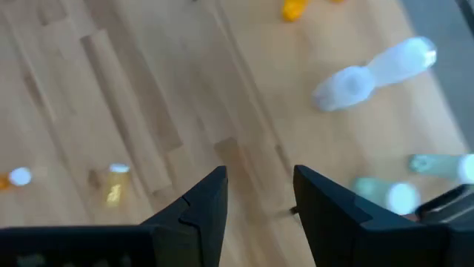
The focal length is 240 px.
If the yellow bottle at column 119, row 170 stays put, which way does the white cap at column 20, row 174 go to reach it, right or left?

Right

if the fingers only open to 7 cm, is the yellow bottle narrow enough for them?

Yes

